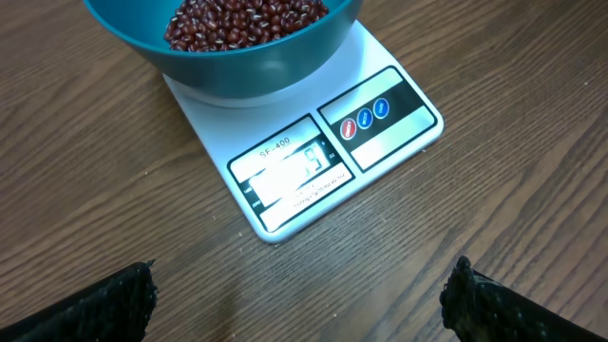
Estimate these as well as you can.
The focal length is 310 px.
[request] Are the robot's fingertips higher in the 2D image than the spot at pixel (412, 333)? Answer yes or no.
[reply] Yes.
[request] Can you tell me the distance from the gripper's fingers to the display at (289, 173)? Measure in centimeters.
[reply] roughly 11.5 centimeters
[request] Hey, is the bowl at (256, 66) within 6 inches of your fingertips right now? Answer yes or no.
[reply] yes
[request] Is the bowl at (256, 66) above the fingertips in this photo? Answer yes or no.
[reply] Yes.
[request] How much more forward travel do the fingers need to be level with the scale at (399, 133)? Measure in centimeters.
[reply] Still 13.3 centimeters.
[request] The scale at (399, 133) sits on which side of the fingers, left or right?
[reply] It's right for the scale at (399, 133).
